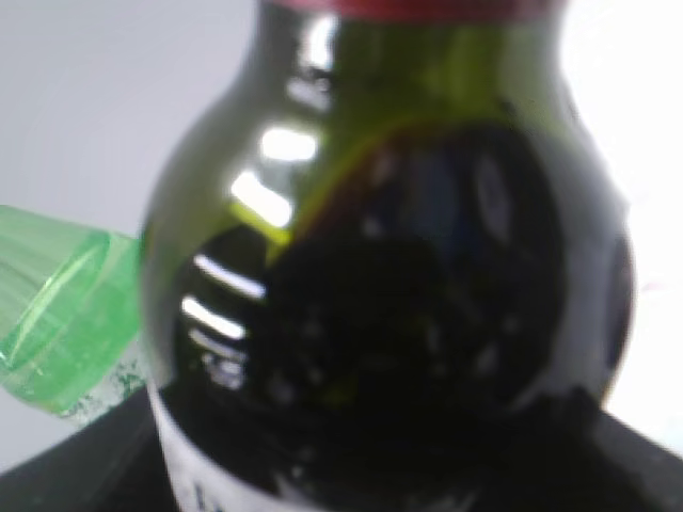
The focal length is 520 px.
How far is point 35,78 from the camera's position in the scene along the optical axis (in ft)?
1.156

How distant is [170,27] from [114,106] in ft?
0.223

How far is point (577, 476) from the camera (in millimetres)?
76

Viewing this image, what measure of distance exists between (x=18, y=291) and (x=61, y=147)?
9.60 inches

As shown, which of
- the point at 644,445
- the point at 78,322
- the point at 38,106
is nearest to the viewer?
the point at 644,445

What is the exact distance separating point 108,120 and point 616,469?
382 mm

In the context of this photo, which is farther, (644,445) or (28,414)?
(28,414)

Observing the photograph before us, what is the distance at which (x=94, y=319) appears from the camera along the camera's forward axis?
165 mm

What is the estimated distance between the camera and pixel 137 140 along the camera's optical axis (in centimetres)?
38.2

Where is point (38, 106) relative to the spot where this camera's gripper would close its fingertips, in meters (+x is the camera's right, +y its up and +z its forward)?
(-0.208, 0.123, 0.236)

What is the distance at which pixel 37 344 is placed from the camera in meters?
0.160

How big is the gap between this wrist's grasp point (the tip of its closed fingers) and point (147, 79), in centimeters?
32.8

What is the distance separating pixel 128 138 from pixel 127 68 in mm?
48

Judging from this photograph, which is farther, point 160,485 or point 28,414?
point 28,414

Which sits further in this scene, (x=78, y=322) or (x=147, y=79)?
(x=147, y=79)

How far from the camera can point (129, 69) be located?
370 mm

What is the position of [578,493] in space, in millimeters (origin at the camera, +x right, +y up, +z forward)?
(34, -36, 76)

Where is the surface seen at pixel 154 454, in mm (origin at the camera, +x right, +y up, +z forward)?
(-29, -32, 80)

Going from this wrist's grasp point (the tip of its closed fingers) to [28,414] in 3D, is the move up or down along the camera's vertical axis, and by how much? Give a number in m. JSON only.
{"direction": "down", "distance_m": 0.100}

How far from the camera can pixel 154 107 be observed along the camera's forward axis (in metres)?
0.381

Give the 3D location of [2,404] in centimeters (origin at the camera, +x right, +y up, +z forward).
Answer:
(-25.4, -12.2, 39.2)

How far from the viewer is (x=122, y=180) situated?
38.3cm

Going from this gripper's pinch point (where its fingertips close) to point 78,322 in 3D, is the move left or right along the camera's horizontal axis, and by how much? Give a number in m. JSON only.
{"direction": "left", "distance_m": 0.085}

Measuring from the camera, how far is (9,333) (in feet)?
0.518

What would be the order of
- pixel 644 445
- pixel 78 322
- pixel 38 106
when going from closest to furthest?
pixel 644 445, pixel 78 322, pixel 38 106

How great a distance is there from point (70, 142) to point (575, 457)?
0.380 meters
